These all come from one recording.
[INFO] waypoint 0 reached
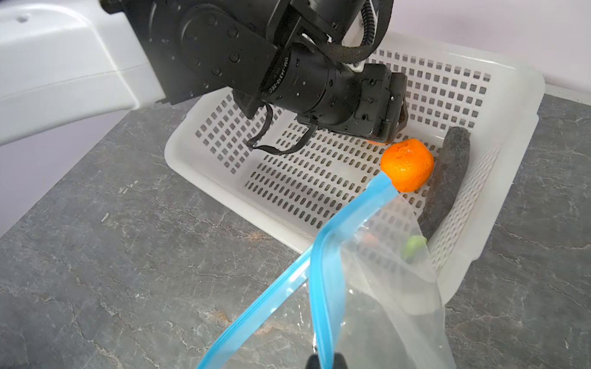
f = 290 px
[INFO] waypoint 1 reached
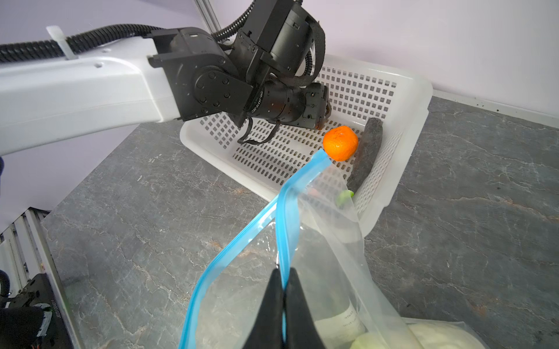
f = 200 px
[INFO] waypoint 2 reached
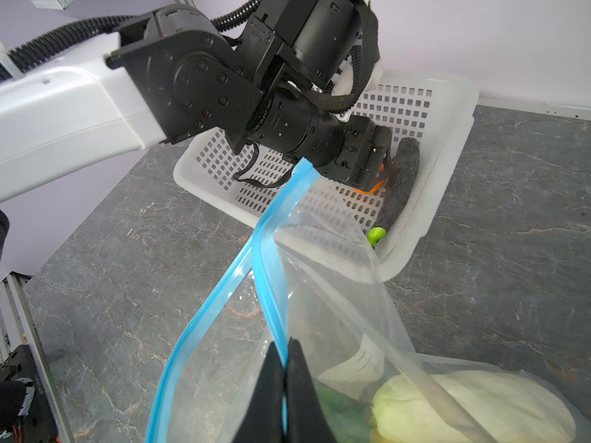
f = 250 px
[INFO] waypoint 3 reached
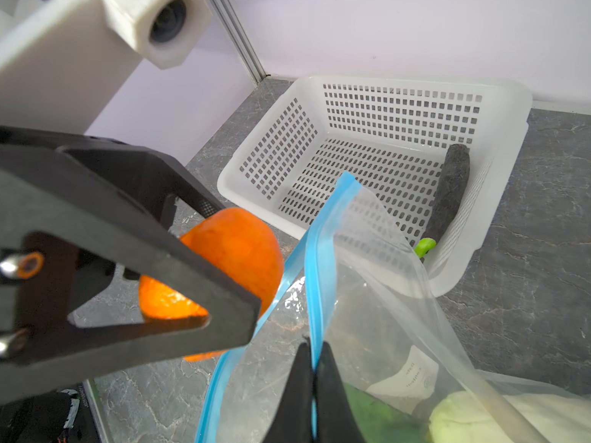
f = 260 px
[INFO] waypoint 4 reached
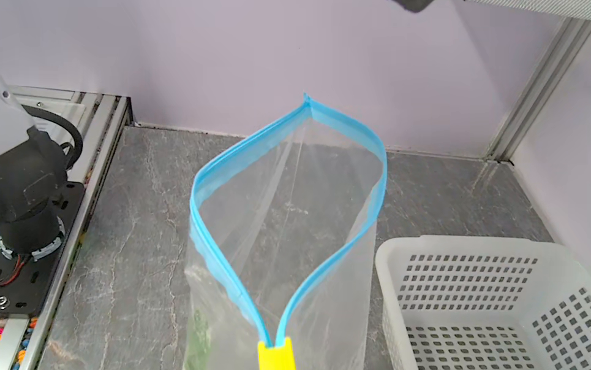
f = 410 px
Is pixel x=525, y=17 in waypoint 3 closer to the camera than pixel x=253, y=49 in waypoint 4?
Yes

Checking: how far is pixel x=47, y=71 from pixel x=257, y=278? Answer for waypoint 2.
16.1 cm

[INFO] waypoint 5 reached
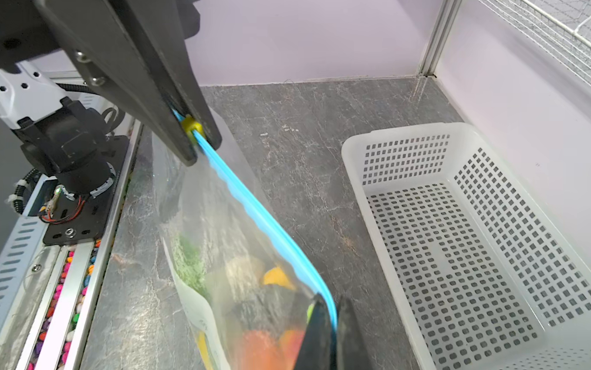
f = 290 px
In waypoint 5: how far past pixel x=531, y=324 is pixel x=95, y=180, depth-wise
8.6 cm

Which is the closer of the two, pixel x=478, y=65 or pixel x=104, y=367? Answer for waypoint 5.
Pixel x=104, y=367

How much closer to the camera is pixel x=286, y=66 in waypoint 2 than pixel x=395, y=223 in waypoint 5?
30.2 cm

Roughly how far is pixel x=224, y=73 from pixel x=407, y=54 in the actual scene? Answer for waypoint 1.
39.9 cm

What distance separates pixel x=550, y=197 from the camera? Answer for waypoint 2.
30.9 cm

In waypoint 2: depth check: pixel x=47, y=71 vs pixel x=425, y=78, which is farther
Pixel x=425, y=78

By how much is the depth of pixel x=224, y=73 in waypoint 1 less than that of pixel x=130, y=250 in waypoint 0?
26.5 cm

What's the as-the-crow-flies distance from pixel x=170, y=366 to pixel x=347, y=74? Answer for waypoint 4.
53.5 cm

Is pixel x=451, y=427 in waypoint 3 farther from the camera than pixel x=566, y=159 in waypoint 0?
No

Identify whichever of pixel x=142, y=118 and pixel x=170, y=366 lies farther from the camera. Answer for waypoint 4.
Pixel x=142, y=118

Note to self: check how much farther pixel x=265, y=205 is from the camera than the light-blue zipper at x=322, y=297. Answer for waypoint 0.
32.0 cm

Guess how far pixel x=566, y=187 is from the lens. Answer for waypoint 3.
28.6 cm

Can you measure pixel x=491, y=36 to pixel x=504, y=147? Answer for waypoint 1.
16.6 cm

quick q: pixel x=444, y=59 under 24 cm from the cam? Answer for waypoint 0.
No

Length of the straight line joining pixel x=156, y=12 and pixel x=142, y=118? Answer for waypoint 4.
18.8 cm

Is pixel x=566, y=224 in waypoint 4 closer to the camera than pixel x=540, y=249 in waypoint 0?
No

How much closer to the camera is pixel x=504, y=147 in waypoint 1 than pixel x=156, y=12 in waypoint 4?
35.3 cm

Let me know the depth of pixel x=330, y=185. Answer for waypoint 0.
38.9 cm

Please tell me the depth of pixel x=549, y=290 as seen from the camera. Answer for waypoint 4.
50.3 cm

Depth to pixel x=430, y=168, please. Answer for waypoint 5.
52.1 cm

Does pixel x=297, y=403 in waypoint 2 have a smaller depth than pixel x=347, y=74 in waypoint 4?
Yes

